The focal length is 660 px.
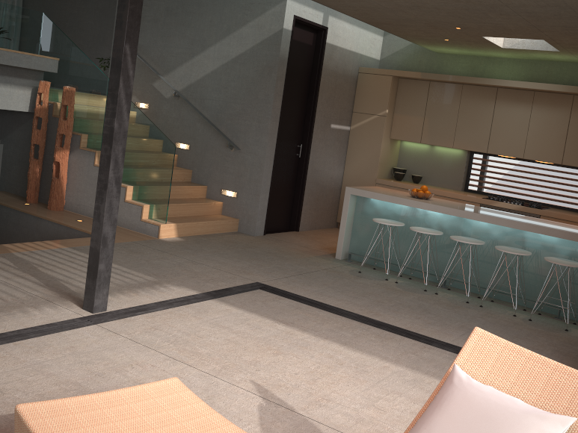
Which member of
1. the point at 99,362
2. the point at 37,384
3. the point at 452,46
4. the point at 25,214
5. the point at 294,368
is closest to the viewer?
the point at 37,384

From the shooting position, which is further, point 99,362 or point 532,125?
point 532,125

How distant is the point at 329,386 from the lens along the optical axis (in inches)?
168

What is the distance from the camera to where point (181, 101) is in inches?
377

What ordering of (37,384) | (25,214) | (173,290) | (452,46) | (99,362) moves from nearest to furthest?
(37,384) → (99,362) → (173,290) → (25,214) → (452,46)

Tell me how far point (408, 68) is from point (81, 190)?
17.3 ft

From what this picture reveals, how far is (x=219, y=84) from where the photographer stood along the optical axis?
915 cm

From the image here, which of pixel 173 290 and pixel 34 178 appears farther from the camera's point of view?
pixel 34 178

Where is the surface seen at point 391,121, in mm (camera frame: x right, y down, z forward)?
(1583, -1474, 10083)

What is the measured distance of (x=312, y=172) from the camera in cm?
969

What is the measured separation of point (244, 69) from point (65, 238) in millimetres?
3149

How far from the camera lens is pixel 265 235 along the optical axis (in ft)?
29.7

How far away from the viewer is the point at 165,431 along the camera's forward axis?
2884 mm

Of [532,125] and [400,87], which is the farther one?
[400,87]

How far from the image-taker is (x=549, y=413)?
250cm

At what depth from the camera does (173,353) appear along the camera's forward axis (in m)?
4.48

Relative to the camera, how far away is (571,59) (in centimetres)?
859

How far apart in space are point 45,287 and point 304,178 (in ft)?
15.6

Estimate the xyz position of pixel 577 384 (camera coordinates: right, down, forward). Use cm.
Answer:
(114, 66, 259)

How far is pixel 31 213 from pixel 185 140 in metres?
2.31

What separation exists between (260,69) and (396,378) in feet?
17.4

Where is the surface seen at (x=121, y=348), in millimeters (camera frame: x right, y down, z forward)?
(-1096, 863, 4463)

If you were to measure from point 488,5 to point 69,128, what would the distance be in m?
5.43
